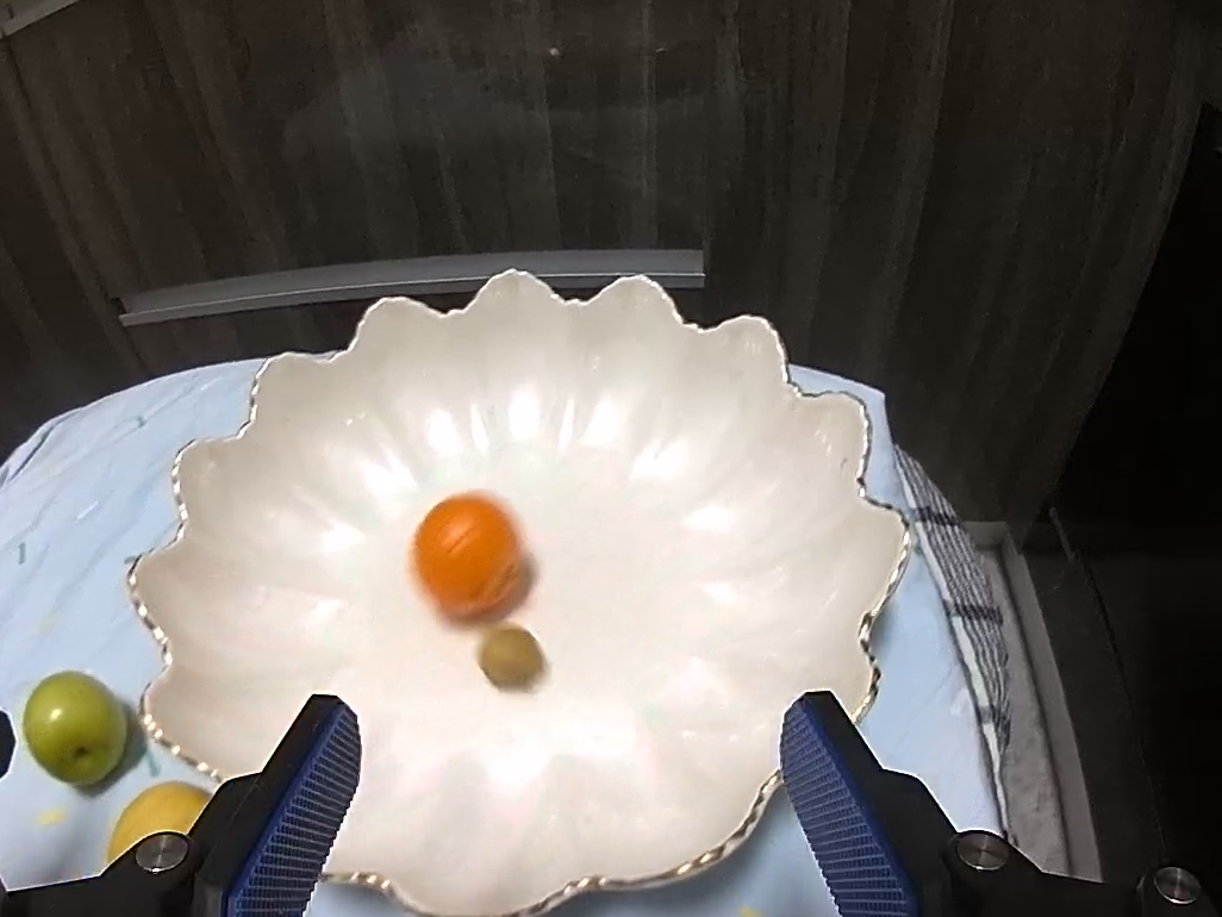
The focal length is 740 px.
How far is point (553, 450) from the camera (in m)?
0.35
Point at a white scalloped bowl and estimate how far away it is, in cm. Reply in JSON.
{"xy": [714, 555], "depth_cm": 30.5}
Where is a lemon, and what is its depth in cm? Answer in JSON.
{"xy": [164, 809], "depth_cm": 20.5}
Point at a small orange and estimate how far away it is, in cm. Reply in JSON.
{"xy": [469, 561], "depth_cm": 27.0}
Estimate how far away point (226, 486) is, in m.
0.30
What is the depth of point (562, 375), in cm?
35.1
